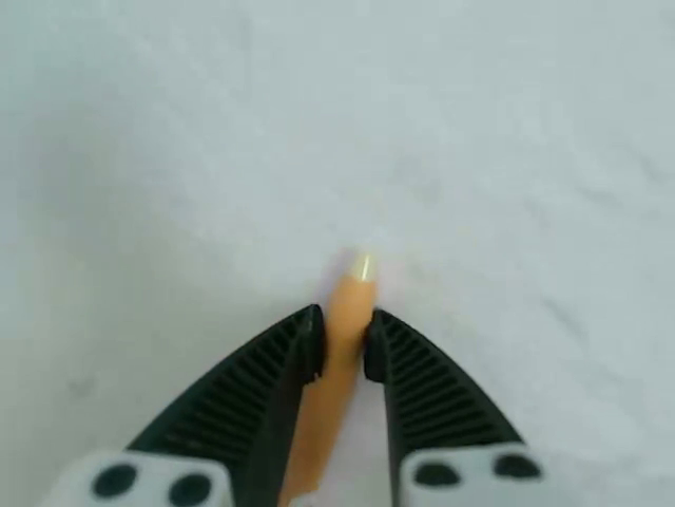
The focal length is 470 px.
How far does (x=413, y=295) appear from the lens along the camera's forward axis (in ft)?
0.465

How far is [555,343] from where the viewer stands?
13.9 cm

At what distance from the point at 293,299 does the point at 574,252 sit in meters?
0.082

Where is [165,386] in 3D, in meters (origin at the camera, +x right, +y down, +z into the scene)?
(-0.061, 0.044, 0.159)

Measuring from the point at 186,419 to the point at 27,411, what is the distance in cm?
11.7

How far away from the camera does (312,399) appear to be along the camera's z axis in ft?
0.455

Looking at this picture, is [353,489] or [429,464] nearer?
[429,464]

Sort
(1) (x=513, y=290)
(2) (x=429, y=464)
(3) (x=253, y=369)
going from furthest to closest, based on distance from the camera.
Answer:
1. (1) (x=513, y=290)
2. (3) (x=253, y=369)
3. (2) (x=429, y=464)

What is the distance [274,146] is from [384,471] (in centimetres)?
11.0

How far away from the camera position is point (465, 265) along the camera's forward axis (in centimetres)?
13.7

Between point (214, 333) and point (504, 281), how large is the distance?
91 millimetres

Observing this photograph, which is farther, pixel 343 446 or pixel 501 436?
pixel 343 446

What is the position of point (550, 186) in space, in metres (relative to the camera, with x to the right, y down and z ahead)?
(0.054, -0.018, 0.128)

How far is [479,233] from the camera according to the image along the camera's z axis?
0.440 ft

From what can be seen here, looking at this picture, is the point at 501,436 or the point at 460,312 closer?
the point at 501,436

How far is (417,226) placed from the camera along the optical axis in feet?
0.448

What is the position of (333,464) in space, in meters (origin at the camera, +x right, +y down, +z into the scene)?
(-0.005, 0.071, 0.161)

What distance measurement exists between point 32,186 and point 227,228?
0.209 feet

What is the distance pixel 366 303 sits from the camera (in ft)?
0.447

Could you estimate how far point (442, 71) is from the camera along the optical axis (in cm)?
12.5

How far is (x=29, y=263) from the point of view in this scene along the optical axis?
0.509 feet

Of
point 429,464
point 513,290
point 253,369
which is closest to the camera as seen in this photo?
point 429,464

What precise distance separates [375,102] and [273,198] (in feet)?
0.131
